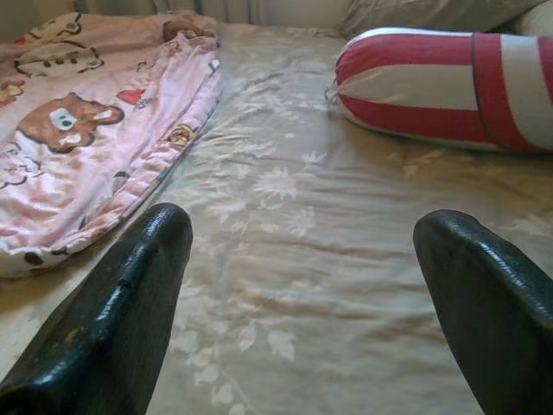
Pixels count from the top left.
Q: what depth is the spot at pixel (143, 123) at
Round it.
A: About 73 centimetres from the camera.
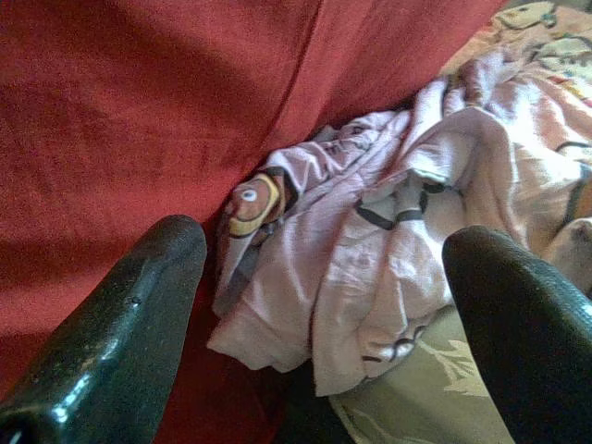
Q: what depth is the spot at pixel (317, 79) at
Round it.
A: About 29 centimetres from the camera.
